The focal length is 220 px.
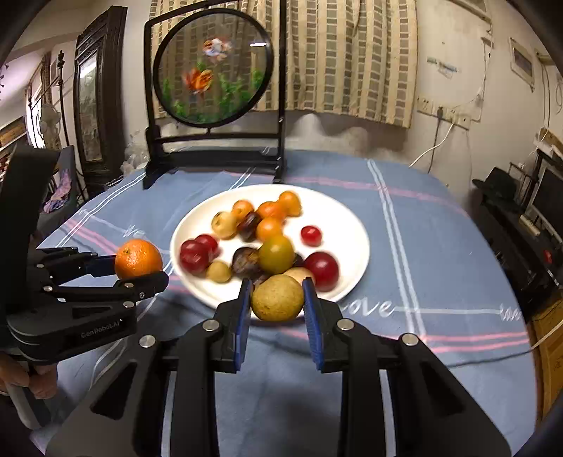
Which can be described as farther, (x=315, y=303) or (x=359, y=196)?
(x=359, y=196)

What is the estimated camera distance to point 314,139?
3.340 ft

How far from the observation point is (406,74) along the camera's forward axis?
61.2 centimetres

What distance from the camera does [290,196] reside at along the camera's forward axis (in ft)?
1.10

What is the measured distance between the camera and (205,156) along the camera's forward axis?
19.03 inches

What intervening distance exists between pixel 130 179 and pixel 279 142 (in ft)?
1.38

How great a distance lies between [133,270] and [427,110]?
1.21m

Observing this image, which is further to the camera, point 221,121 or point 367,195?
point 221,121

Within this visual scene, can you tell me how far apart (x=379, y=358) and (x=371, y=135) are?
1.09 metres

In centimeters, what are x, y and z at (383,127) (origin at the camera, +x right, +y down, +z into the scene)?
(51.1, -49.8, 88.2)

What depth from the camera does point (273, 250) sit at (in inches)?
8.44

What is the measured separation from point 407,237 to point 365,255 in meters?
0.11

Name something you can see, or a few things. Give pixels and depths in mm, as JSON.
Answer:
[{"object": "blue striped tablecloth", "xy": [440, 253], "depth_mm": 259}, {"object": "black stand", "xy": [211, 74], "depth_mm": 361}, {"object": "small yellow-brown fruit", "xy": [277, 298], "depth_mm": 104}]

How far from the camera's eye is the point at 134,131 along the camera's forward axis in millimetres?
1203

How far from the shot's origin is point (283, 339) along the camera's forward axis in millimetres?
189

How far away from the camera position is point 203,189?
1.407 feet

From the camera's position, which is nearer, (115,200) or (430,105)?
(115,200)

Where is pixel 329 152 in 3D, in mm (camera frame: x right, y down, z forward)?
(147, -223, 589)
